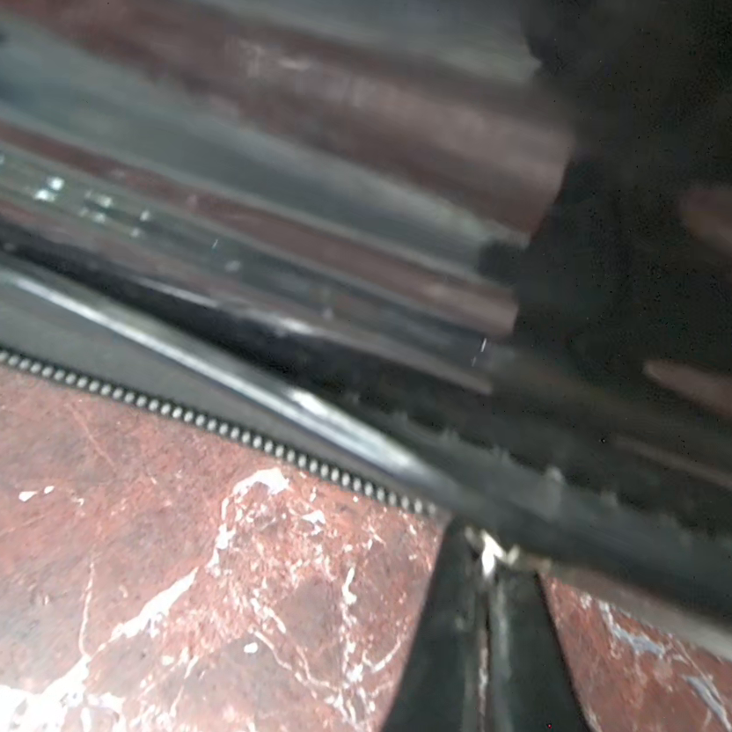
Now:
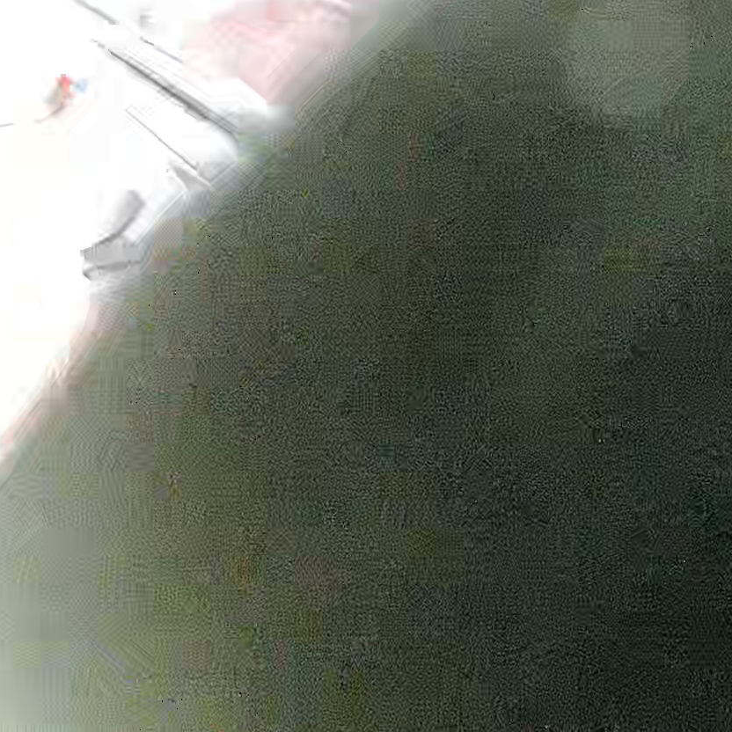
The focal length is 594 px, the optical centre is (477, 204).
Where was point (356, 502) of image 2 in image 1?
moved
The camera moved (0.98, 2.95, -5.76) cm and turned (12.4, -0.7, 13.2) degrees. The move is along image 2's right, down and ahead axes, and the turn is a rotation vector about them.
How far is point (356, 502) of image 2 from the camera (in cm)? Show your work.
Match in image 1: it moved, so can't triangulate
Estimated depth ≈ 6.1 cm
